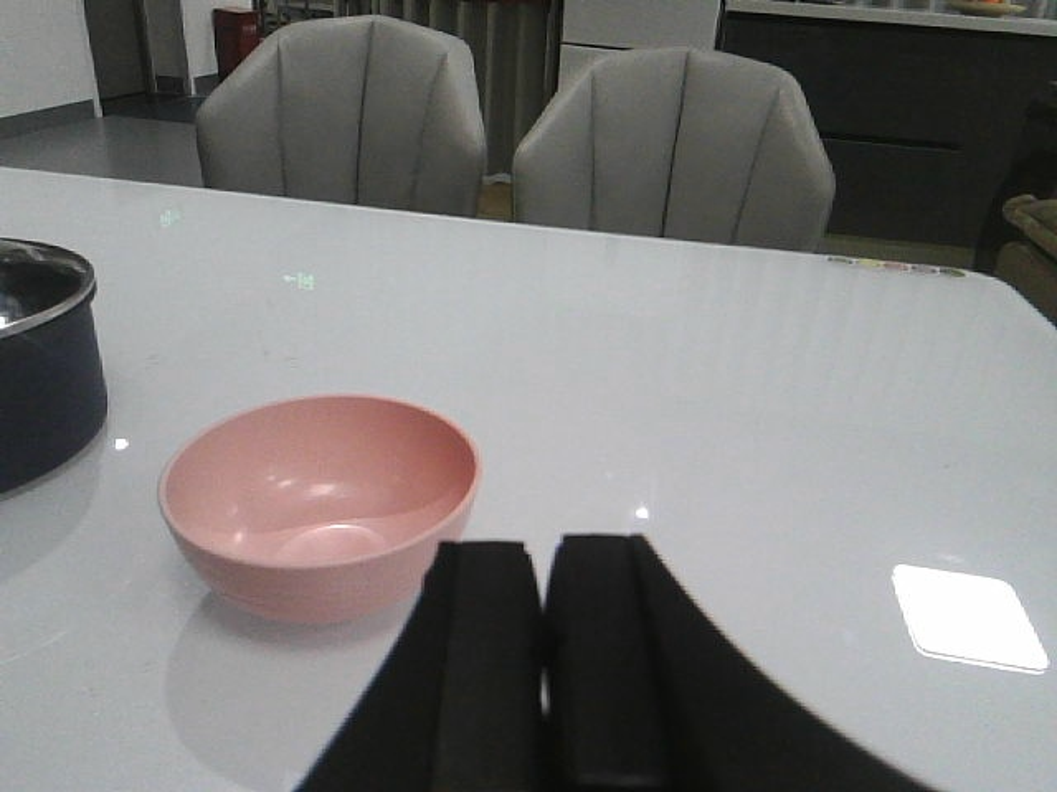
Taking the pot located at (53, 388) as reference, the pink bowl located at (309, 507) appears on the right side in the photo.
Toward the pink bowl located at (309, 507), the pot located at (53, 388) must move in the image in this vertical direction: down.
